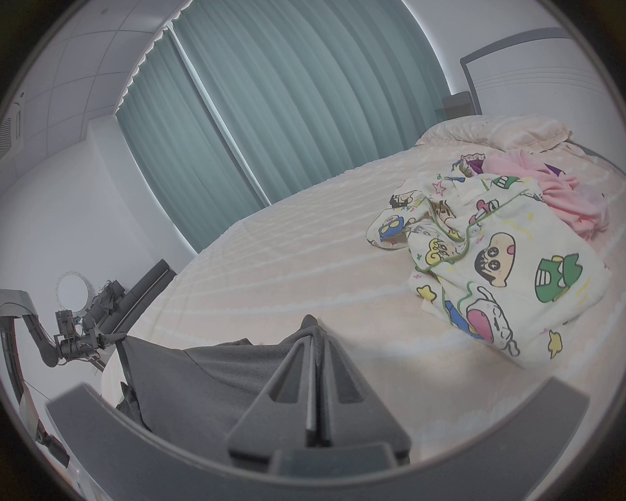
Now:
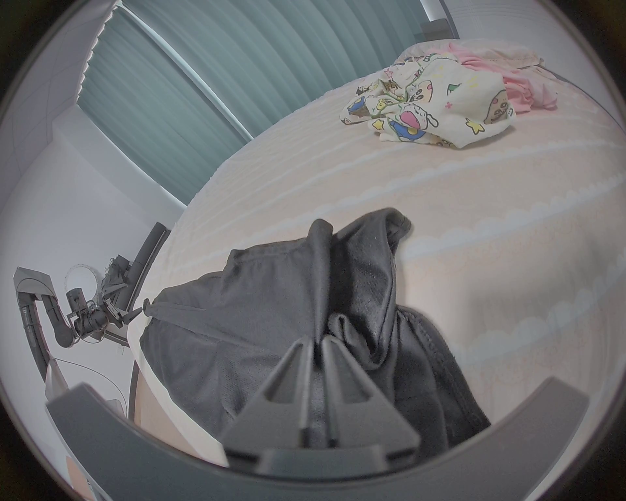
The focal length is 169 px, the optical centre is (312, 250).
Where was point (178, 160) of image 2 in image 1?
[195, 205]
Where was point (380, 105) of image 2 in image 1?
[431, 257]
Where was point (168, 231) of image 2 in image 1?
[171, 273]
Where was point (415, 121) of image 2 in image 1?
[488, 332]
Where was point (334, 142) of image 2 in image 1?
[356, 280]
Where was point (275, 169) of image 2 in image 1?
[279, 285]
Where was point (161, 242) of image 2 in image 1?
[161, 281]
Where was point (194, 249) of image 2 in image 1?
[178, 346]
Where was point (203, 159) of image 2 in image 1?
[219, 210]
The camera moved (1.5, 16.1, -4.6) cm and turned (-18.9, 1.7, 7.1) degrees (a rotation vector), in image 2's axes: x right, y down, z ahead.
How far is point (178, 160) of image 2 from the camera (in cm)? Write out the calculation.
Match in image 1: (195, 205)
Lens distortion: too large to triangulate
Estimated depth ≈ 150.6 cm
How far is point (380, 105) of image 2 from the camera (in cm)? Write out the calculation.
Match in image 1: (431, 257)
Lens distortion: too large to triangulate
Estimated depth ≈ 19.8 cm
